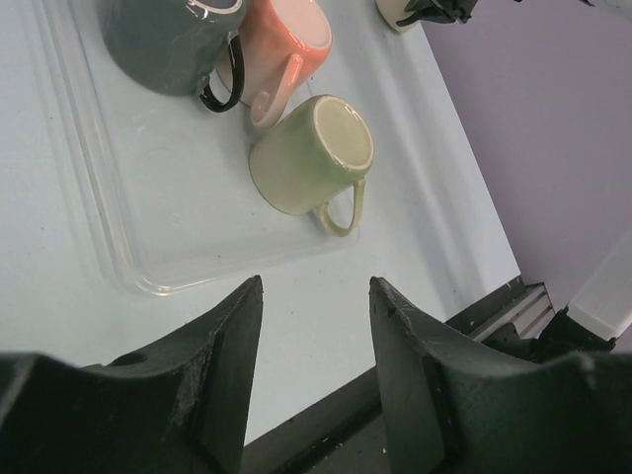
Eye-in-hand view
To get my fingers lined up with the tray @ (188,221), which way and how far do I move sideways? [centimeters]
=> left by 10.3 cm
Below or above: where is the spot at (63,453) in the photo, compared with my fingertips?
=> below
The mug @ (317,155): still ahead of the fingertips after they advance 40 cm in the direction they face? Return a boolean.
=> false
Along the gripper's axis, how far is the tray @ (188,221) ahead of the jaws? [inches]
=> 5.0 in
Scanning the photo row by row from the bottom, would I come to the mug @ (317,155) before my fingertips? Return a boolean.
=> false
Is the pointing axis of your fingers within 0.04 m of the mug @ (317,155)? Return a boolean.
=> false
